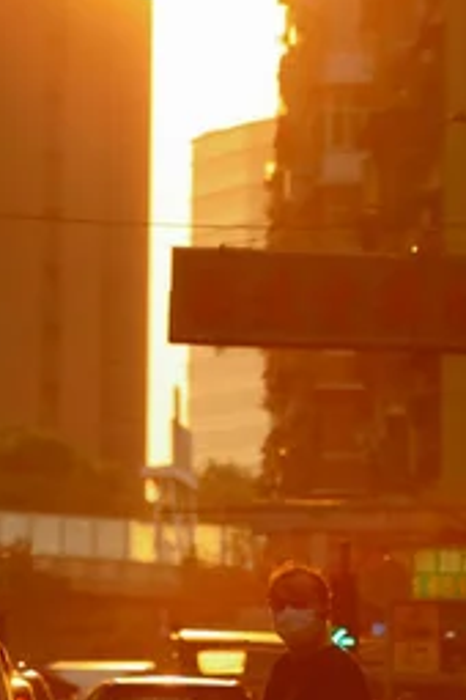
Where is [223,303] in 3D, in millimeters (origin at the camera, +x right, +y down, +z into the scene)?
(-135, -656, 56962)

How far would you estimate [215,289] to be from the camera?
56815mm

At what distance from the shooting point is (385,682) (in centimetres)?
6066

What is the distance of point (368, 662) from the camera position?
2694 inches

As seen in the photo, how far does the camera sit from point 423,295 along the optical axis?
57.3 meters

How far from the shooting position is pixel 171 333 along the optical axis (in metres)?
55.7

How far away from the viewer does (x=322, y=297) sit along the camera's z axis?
56.7 meters

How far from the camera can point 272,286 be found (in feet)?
186

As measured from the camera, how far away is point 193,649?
55389 millimetres

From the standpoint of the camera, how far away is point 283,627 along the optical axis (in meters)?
12.4

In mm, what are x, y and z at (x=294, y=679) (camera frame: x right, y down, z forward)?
(189, 1008, 12361)
